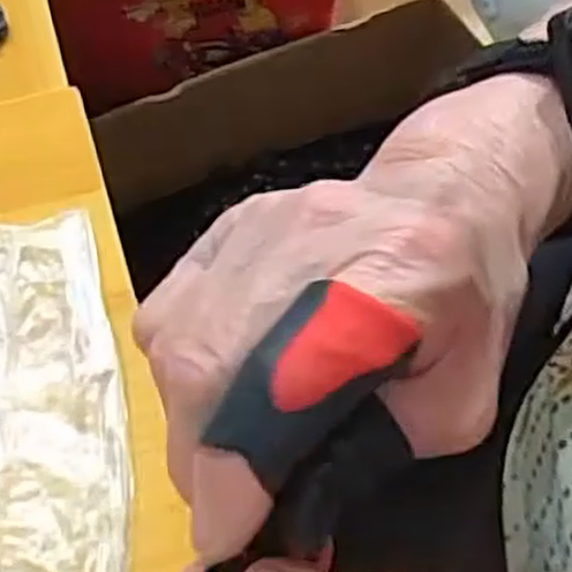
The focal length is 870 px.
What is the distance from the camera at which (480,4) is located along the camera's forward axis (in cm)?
67.4

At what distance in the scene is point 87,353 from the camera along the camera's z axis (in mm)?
314

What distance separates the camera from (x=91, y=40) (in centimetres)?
67.8

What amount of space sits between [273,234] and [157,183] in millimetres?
586

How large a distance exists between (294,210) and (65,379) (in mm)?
152

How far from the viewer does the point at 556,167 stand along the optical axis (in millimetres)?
249

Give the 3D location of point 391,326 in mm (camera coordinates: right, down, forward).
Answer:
(20, 8, 171)

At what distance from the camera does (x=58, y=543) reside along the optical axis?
0.289 m

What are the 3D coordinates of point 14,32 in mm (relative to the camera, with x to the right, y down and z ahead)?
(-123, -114, 383)

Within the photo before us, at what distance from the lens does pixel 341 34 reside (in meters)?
0.732

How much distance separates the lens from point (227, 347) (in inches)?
6.98

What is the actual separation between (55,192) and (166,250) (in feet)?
1.419

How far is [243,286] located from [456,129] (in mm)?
99

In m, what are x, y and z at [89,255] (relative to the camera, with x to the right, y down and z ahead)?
(-0.077, -0.012, 0.332)

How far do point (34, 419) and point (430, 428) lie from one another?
158mm

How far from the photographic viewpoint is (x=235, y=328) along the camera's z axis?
0.587 feet

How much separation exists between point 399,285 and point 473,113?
0.104 m

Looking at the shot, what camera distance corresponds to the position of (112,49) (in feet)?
2.273
